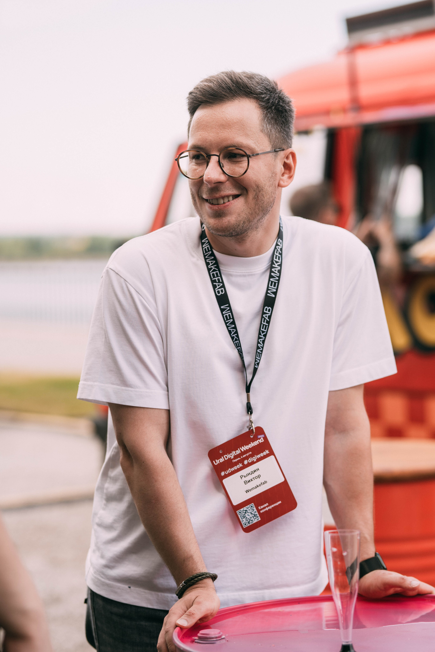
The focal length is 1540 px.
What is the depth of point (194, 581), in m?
2.35
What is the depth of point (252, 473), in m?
2.50
